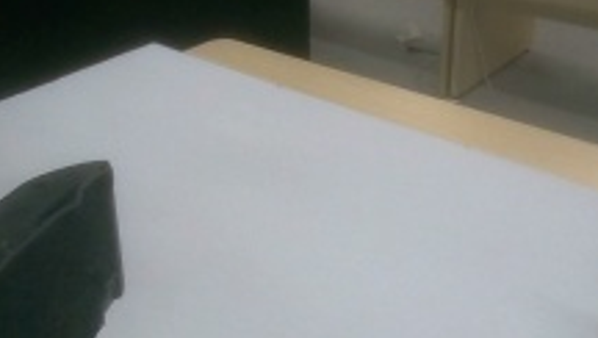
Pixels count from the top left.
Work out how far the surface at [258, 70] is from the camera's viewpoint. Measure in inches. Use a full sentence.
Relative to the camera, the surface at [258, 70] sits at a depth of 25.7 in.

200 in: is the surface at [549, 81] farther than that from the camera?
no

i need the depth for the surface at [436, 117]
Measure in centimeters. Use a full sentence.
Relative to the camera, the surface at [436, 117] sits at a depth of 54.3 cm.

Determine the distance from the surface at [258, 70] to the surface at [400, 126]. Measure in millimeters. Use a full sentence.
The surface at [258, 70] and the surface at [400, 126] sit about 213 mm from each other.

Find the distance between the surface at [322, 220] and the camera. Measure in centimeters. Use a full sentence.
Looking through the camera, the surface at [322, 220] is about 39.7 cm away.

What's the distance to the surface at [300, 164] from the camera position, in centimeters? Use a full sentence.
In camera coordinates, the surface at [300, 164] has a depth of 45.7 cm.

